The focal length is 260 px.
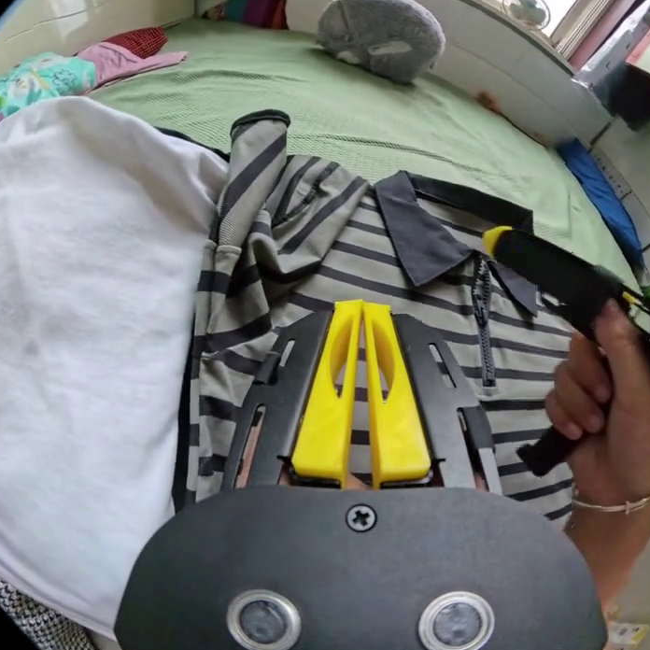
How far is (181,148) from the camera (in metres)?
0.158

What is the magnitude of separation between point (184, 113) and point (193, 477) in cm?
53.0

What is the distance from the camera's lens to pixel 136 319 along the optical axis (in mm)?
138

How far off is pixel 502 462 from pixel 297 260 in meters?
0.280

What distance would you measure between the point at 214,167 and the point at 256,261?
0.082 m

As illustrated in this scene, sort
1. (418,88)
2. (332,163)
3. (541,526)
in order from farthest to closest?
(418,88) → (332,163) → (541,526)

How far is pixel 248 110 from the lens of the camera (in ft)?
1.207

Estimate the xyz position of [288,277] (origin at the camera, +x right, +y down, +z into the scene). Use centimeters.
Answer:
(-3.1, -3.8, 21.6)

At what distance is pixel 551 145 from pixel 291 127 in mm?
1484

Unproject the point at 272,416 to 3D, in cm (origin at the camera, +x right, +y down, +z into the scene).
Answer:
(-1.6, 2.7, 7.7)

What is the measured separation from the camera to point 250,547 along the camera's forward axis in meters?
0.043

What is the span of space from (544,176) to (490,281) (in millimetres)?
738

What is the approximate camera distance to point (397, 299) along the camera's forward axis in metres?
0.255

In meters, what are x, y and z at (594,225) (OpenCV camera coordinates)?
(0.914, -0.350, 0.557)

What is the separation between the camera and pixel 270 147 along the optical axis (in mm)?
191

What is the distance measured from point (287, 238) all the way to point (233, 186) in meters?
0.086

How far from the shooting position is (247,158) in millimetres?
177

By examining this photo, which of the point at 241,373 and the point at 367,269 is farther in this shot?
the point at 367,269

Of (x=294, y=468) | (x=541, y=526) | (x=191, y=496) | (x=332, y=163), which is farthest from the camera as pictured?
(x=332, y=163)

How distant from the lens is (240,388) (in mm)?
188

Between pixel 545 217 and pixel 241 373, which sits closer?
pixel 241 373

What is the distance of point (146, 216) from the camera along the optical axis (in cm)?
14.8

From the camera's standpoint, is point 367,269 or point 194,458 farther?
point 367,269
